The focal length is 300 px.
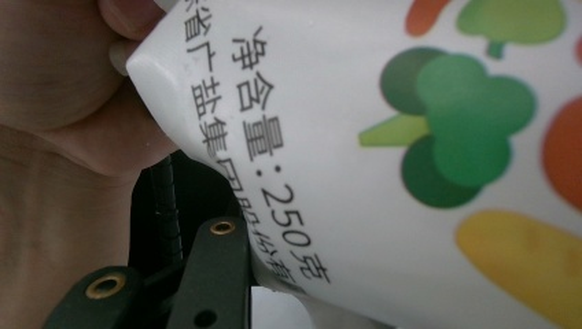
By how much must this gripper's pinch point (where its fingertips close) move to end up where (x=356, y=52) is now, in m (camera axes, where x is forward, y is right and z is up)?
(-0.060, 0.003, 0.026)

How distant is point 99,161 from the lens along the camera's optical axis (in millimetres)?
112

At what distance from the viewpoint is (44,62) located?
0.277ft

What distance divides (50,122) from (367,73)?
0.10 meters

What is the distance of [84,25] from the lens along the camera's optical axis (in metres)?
0.09

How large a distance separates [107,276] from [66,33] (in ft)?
0.22

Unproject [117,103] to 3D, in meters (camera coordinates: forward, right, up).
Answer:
(0.109, -0.064, 0.022)

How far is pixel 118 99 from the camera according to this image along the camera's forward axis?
4.31 inches

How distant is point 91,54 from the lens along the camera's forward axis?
0.302 feet

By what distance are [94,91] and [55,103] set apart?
1.2cm

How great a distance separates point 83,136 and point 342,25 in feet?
0.33

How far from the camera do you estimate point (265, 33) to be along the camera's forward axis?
2.39 inches

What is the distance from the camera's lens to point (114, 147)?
0.11m

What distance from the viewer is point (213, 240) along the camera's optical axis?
0.09 metres

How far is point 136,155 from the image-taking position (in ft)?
0.38

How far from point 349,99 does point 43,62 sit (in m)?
0.09

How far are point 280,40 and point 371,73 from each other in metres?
0.02

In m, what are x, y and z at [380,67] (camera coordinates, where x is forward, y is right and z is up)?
(0.050, 0.015, 0.016)

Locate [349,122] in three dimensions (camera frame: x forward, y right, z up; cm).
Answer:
(5.4, 1.1, 0.7)

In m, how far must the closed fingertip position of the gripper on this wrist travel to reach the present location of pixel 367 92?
0.06
